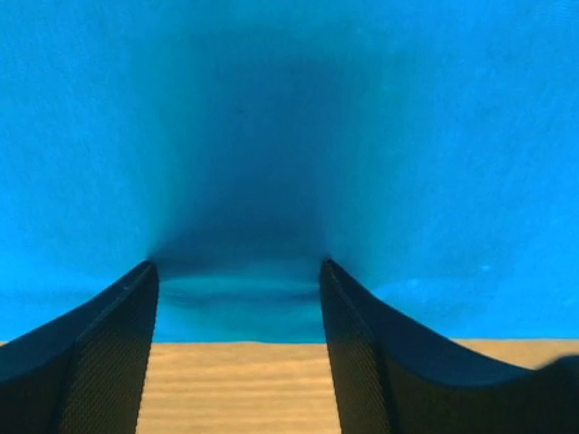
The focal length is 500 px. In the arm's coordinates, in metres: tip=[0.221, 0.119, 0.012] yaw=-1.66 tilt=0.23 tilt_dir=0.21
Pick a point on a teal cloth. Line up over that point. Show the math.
Teal cloth: pixel (232, 92)
Where the gripper would land: (236, 268)
Offset right in the picture ≈ 0.000 m
Offset up in the picture ≈ 0.056 m
Picture right, in the arm's axes = (cos(yaw), sin(yaw)) = (cos(-1.66), sin(-1.66)) = (-0.089, -0.996)
Picture up, in the arm's axes = (-sin(yaw), cos(yaw)) = (0.996, -0.089)
Move = offset right · picture right + offset up · picture up = 0.000 · (-0.089, -0.996) + 0.056 · (0.996, -0.089) = (0.056, -0.005) m
New position = tip + move = (0.221, 0.119) + (0.056, -0.005) = (0.277, 0.114) m
Distance to move = √(0.056² + (-0.005)²) = 0.056 m
Lined up before the move (within 0.02 m)? 0.056 ≥ 0.02, so no
